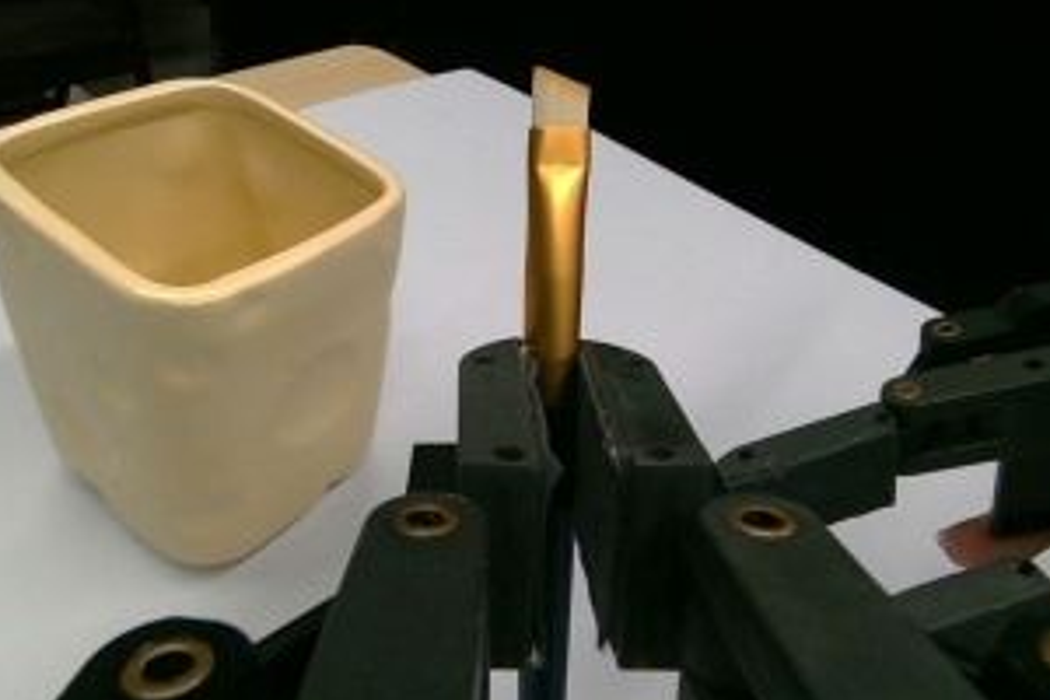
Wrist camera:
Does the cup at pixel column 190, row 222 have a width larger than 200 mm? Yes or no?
no

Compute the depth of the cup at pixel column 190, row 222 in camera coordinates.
around 238 mm

